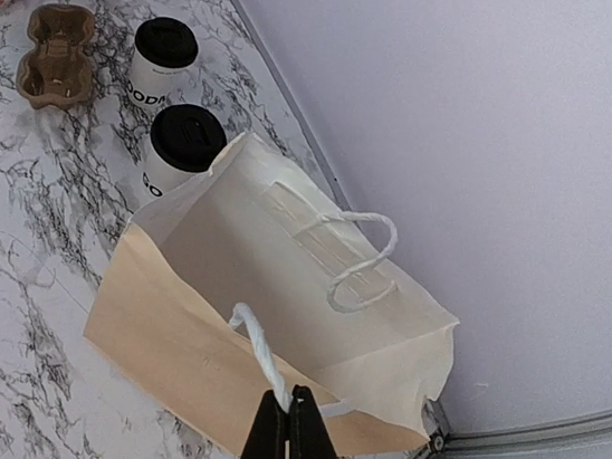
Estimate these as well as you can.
Q: Tell me how far into the scene the point at x=15, y=173 sits, measured from the camera. A rough figure will do.
A: 14 in
Q: Can you tell how far the point at x=561, y=220 is from the camera? A rough figure will do.
A: 17 in
Q: Please give distance of the point at x=59, y=353 from the point at x=505, y=445. A rough figure will do.
A: 26 in
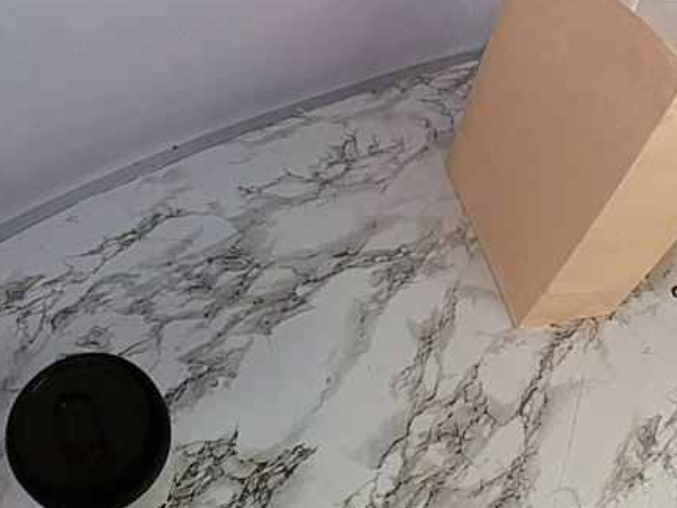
Q: Tell me how far into the scene the point at x=21, y=346 sits, measured from the camera. A rough figure will do.
A: 15 in
Q: Can you tell how far the point at x=302, y=418 is from the camera? A rough figure will do.
A: 15 in
Q: Please give distance of the point at x=502, y=238 from the point at x=302, y=418. A rough figure will do.
A: 9 in
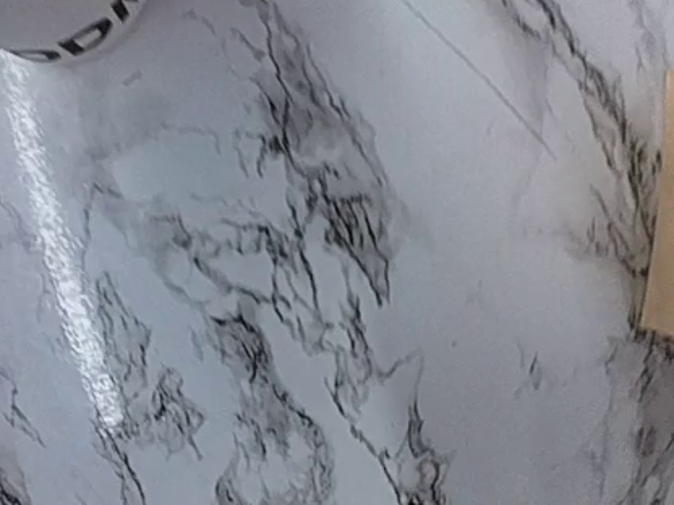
Q: Tell me how far into the scene the point at x=96, y=400 sits, measured from the camera. A rough figure will do.
A: 7 in
Q: Can you tell how far the point at x=514, y=488 is from the camera? A rough figure will do.
A: 8 in
Q: Please give distance of the point at x=540, y=322 from the point at x=410, y=39. A rough figure will do.
A: 5 in
